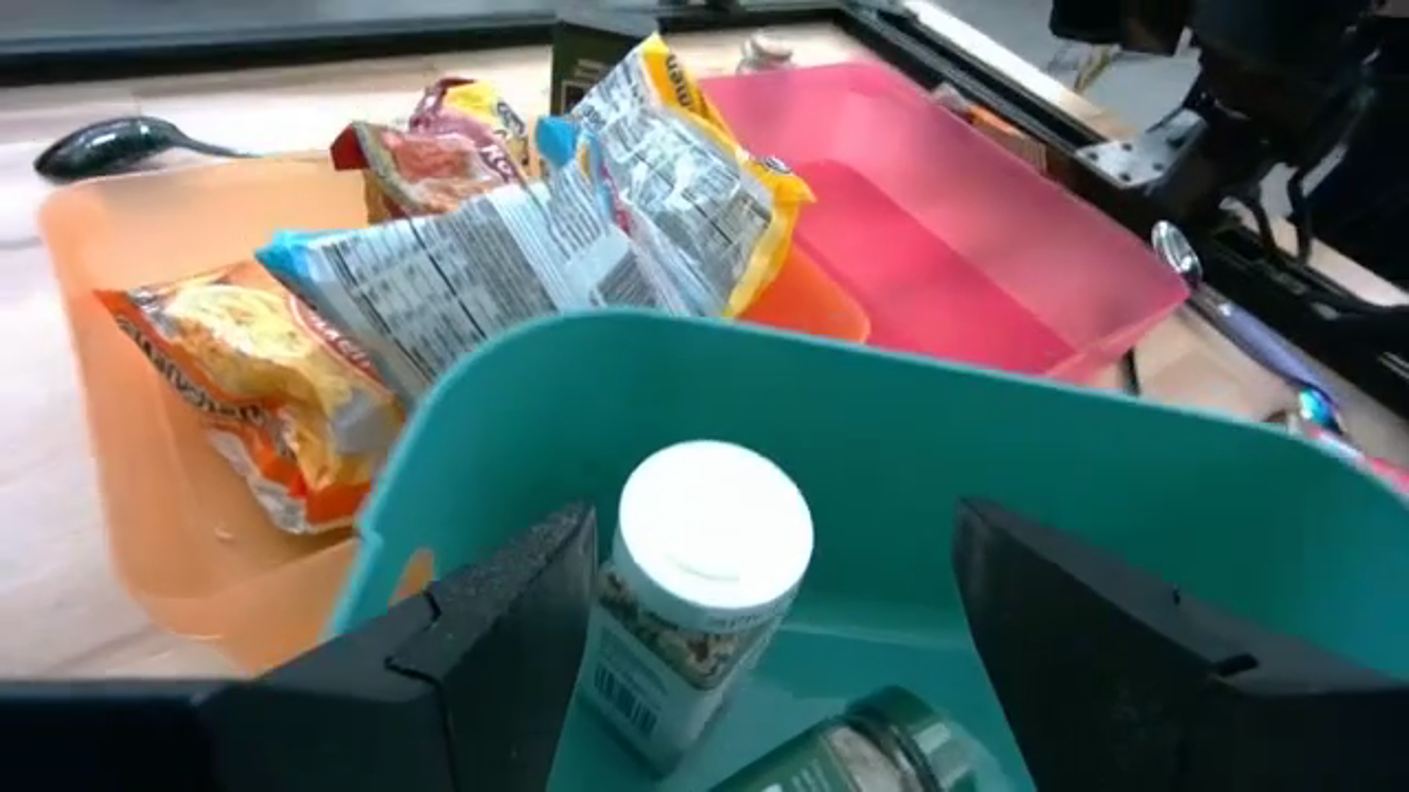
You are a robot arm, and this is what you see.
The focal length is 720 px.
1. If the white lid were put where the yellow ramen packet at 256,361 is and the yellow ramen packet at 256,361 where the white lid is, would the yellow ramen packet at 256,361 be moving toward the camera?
yes
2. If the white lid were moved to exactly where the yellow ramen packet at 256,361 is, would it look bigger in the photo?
no
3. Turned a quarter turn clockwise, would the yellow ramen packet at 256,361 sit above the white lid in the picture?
yes
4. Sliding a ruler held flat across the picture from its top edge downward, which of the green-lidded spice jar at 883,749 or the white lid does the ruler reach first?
the white lid
